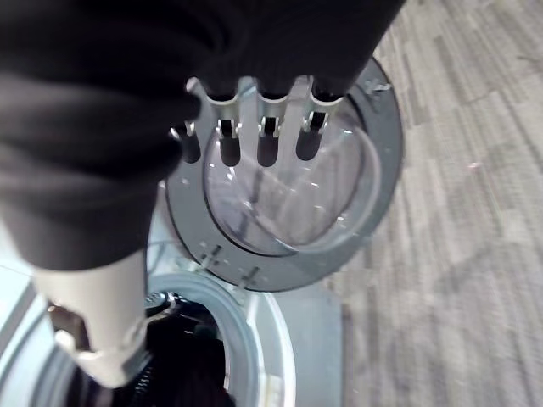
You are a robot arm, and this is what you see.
- closest between point (35, 126) and point (269, 56): point (35, 126)
- point (323, 22) distance from lens: 61 millimeters
- est. distance point (253, 49) to point (171, 108): 25 millimeters
- point (62, 306) camera distance: 72 millimeters
- point (171, 108) z distance from camera: 56 millimeters
- depth of point (253, 49): 63 millimeters
